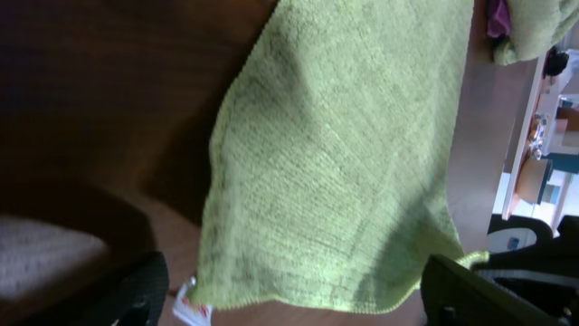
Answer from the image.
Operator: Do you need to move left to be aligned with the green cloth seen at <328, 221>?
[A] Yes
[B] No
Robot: B
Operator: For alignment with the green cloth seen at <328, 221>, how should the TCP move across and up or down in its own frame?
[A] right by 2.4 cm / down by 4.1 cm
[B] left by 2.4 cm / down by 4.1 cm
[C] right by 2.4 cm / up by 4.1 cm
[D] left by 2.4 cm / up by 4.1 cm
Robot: A
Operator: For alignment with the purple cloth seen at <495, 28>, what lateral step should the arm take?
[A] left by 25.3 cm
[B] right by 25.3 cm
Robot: B
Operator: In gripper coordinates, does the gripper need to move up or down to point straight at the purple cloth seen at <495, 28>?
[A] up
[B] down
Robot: A
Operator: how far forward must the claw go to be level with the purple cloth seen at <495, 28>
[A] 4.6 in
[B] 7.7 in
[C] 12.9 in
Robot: C
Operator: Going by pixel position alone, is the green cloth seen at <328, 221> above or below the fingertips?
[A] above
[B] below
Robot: A
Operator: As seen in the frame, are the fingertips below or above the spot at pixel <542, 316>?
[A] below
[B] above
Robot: B
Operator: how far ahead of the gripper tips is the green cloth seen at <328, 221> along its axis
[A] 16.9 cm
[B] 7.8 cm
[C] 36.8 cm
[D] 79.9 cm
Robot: B
